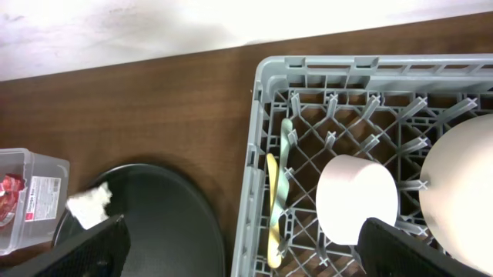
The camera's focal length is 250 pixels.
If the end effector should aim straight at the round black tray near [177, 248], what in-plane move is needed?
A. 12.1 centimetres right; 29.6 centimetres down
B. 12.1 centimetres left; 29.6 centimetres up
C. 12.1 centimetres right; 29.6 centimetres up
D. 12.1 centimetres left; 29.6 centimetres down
D. 12.1 centimetres left; 29.6 centimetres down
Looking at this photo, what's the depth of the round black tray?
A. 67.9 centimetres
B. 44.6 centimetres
B. 44.6 centimetres
